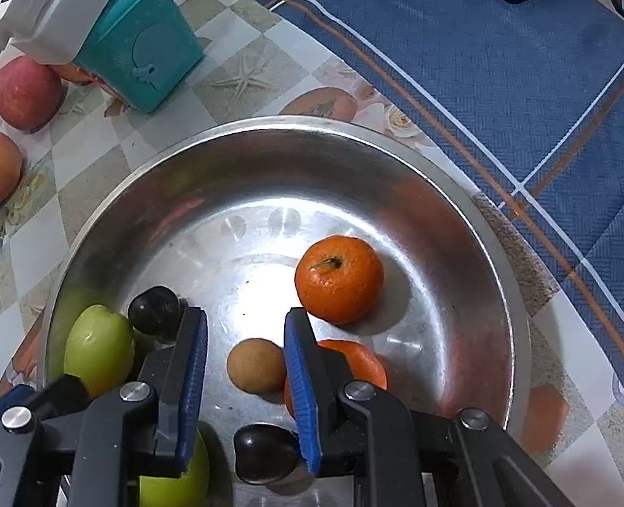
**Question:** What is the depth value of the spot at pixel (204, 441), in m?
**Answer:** 0.172

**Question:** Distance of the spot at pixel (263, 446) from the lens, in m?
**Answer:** 0.144

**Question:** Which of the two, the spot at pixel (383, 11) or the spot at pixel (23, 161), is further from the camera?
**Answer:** spot at pixel (23, 161)

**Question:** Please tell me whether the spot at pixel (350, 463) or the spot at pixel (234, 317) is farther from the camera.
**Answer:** spot at pixel (234, 317)

